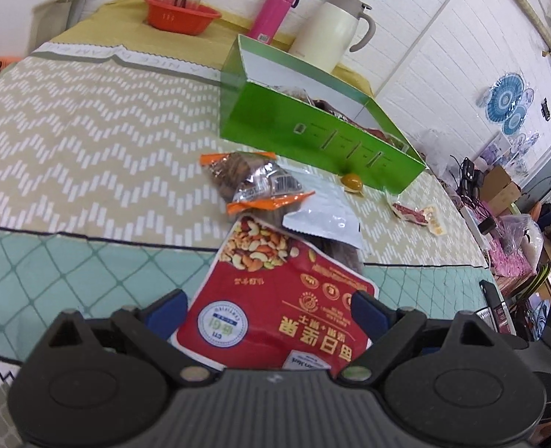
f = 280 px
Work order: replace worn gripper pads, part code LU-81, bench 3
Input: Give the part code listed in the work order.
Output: LU-81
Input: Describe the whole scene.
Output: A black gripper reaches over a table covered with a patterned cloth, where a red packet and some shiny wrapped items lie. Behind them are a green box with things inside, a white jug and an orange container. A white brick wall and some blurred household items are visible at the right.
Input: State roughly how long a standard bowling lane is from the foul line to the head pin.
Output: It is about 18.3 metres, or 60 feet, long.
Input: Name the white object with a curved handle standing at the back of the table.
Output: It looks like a jug or pitcher.
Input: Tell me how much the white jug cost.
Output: The photo doesn't show what the white jug cost, so I can't tell.
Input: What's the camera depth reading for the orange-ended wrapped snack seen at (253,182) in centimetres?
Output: 19.3 cm, roughly.
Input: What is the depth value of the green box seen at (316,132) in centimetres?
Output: 28.1 cm, roughly.
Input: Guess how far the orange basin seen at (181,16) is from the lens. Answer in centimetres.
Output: About 41.3 cm from the camera.
